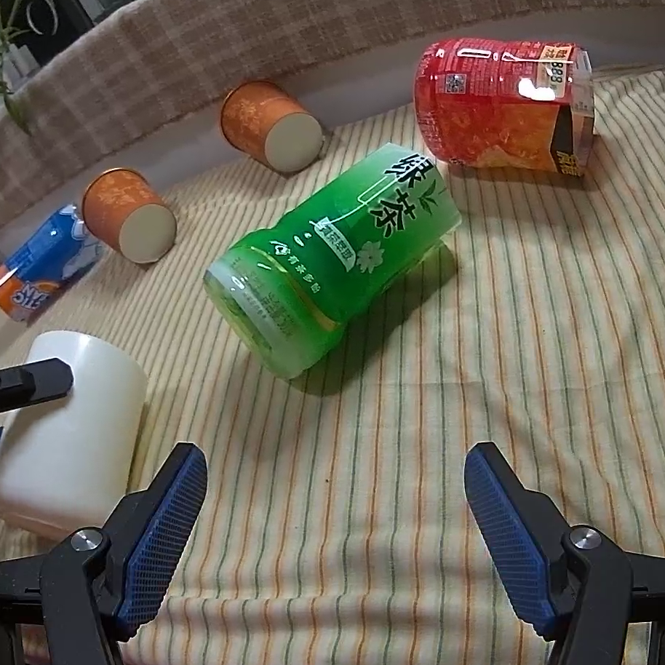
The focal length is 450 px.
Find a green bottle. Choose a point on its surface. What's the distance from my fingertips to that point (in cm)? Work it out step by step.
Where the fingertips would meet: at (339, 454), depth ≈ 12.9 cm
Green bottle: at (337, 263), depth ≈ 18.5 cm
Forward = object depth − fingertip depth = 18.5 − 12.9 = 5.6 cm
Right of the fingertips ≈ 0.0 cm
Down from the fingertips ≈ -6.5 cm
Total distance = √(forward² + right² + down²) = √(5.6² + 0.0² + (-6.5)²) = 8.6 cm
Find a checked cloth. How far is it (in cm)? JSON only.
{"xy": [345, 1], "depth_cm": 29.2}
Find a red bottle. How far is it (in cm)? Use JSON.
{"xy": [505, 100], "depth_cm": 19.8}
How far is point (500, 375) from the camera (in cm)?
17.8
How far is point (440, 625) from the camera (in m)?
0.125
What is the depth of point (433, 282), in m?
0.224
